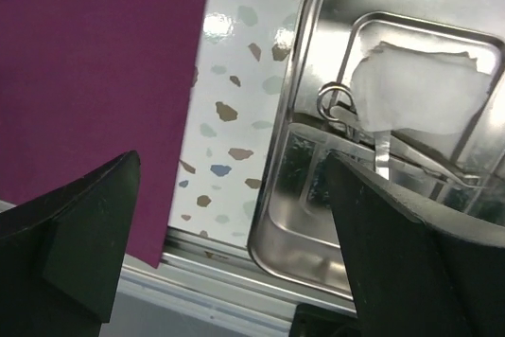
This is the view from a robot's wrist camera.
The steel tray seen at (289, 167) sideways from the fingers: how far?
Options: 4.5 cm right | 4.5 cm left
4.5 cm right
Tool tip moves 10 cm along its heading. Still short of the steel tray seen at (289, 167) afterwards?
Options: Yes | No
No
